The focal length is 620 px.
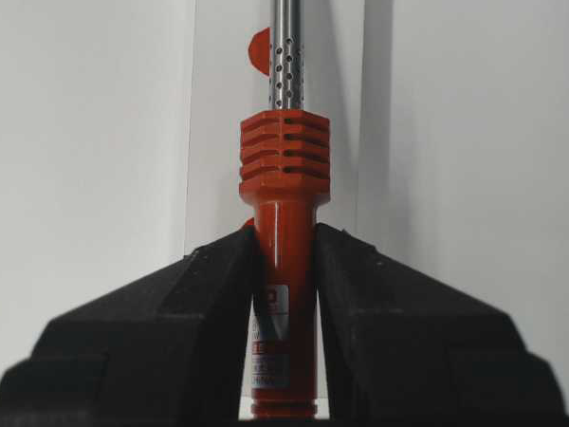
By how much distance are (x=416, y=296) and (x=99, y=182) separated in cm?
15.0

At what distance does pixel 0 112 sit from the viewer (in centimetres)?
21.4

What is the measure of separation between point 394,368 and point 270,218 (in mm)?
82

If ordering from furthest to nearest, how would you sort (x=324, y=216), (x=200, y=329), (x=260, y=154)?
(x=324, y=216)
(x=260, y=154)
(x=200, y=329)

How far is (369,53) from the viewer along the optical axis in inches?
8.66

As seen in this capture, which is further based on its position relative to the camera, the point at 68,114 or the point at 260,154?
the point at 68,114

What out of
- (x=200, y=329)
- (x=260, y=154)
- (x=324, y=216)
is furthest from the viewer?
(x=324, y=216)

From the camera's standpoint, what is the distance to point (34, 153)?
21.3cm

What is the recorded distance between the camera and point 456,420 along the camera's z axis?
67 mm

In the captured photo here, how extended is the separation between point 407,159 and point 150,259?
0.096m

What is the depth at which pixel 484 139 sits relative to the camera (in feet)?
0.721

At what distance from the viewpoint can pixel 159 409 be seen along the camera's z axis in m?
0.066

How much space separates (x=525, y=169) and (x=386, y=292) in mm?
148

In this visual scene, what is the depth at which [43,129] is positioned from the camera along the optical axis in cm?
21.4

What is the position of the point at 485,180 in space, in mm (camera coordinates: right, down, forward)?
(71, -12, 218)

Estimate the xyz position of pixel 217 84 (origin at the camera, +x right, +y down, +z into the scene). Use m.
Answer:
(-0.021, -0.040, 0.193)

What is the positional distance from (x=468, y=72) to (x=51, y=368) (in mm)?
189

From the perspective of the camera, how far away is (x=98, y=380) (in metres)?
0.069

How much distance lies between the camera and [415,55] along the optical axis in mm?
221

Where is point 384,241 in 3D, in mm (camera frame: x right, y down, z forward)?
(35, 10, 215)

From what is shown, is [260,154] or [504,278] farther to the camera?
[504,278]

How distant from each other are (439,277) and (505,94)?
0.230ft
